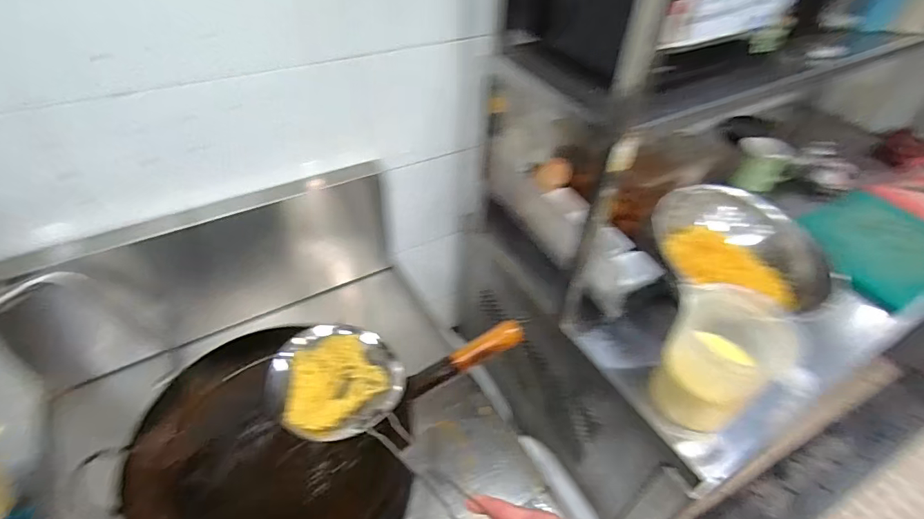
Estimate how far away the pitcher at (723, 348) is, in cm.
75.0
